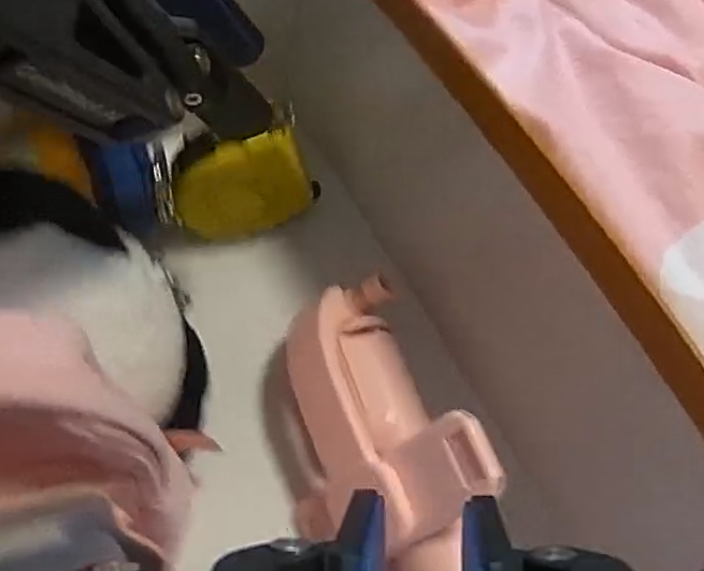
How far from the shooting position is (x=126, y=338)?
0.717 feet

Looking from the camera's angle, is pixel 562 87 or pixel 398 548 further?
pixel 562 87

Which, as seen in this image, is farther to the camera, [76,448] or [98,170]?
[98,170]

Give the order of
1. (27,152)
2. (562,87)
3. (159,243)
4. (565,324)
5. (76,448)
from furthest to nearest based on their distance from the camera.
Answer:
(562,87)
(159,243)
(27,152)
(565,324)
(76,448)

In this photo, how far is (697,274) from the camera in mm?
316

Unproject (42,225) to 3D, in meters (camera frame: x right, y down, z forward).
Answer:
(-0.086, -0.017, 0.211)

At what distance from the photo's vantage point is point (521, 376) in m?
0.26

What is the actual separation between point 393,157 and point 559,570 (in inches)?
8.10

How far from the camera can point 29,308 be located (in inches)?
7.96

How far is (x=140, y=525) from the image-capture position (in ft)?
0.61

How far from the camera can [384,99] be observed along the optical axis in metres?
0.27

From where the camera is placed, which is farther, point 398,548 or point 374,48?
point 374,48

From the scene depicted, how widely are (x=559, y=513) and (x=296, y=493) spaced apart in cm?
9.1

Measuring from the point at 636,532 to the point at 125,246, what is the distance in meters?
0.17

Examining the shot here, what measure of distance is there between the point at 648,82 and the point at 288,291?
0.672ft

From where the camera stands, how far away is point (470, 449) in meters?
0.23

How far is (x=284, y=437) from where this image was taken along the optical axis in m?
0.27

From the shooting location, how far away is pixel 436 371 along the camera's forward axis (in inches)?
11.54

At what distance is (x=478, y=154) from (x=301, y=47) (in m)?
0.12

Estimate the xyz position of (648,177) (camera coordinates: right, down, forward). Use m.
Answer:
(0.130, -0.049, 0.336)

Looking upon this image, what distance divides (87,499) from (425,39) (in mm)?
161

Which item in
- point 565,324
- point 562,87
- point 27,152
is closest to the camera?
point 565,324

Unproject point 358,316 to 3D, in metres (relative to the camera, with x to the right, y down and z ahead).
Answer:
(0.002, 0.011, 0.279)
